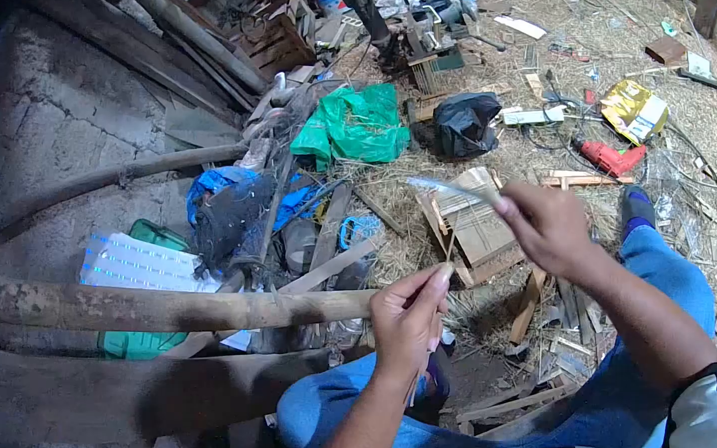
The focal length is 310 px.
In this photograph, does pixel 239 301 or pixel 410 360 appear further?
pixel 239 301

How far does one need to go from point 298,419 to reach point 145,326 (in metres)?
0.338

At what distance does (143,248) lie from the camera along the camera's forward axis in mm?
842

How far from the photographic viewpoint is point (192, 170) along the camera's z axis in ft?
3.986

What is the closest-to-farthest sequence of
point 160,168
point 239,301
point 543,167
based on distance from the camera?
point 239,301 → point 543,167 → point 160,168

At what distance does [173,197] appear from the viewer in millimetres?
1148

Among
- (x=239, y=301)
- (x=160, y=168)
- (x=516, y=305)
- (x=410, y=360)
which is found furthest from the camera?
(x=160, y=168)

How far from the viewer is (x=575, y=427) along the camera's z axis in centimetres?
31.8

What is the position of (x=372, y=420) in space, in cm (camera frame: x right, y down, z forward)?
(0.7, 21.0, 28.4)

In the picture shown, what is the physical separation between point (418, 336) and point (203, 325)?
1.540ft

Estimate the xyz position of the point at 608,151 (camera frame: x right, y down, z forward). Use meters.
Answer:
(0.734, -0.249, 0.692)

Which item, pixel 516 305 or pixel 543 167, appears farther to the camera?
pixel 543 167

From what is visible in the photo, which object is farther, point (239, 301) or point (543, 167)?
point (543, 167)

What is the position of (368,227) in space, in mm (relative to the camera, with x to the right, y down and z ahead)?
(30, 10, 956)

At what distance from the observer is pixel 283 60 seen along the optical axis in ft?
4.870

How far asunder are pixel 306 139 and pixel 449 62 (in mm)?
580

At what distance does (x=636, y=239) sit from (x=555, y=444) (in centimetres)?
49.3

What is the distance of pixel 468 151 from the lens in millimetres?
790

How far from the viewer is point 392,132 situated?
929 millimetres

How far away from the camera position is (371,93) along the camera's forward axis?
992mm

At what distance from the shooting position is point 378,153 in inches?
35.99

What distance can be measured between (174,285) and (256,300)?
452 millimetres

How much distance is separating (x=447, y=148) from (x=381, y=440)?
74.4 centimetres
